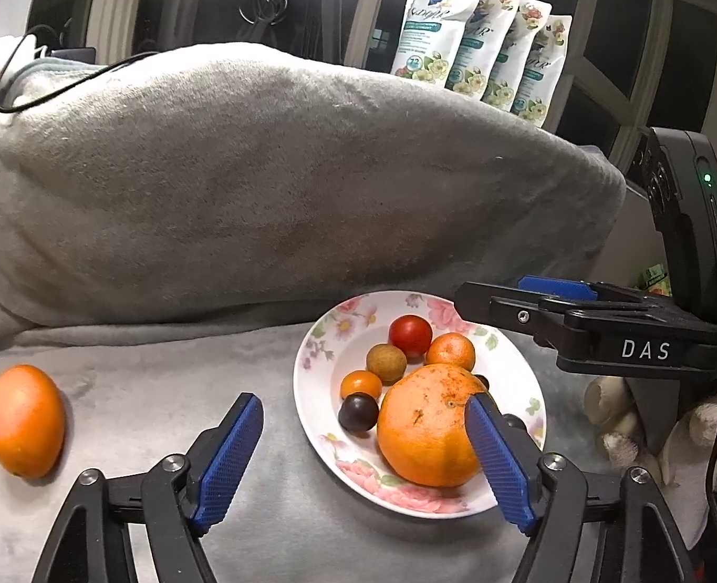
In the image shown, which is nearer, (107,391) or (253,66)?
(253,66)

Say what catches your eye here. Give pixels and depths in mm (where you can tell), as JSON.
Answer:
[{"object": "plate", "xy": [318, 340], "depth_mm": 215}, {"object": "blanket", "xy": [160, 382], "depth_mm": 188}, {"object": "orange", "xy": [24, 420]}]

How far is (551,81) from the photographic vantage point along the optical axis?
348mm

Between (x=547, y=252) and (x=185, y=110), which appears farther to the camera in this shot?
(x=547, y=252)

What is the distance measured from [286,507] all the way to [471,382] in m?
0.13

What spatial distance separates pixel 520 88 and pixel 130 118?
50.5 cm

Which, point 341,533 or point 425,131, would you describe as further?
point 425,131

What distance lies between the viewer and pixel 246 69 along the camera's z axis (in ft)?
0.46

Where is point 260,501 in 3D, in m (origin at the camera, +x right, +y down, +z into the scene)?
(-0.056, 0.116, 0.147)

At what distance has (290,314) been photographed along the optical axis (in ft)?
0.84

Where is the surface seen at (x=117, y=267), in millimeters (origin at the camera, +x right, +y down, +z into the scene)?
(-158, -19, 169)

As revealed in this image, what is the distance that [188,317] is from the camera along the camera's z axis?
8.98 inches

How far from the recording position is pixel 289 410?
0.20 meters

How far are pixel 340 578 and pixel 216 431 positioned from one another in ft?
0.38

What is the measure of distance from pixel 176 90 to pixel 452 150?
18.2 cm

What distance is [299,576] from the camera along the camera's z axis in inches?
4.57

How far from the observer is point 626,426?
0.383 ft

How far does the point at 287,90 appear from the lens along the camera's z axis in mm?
150
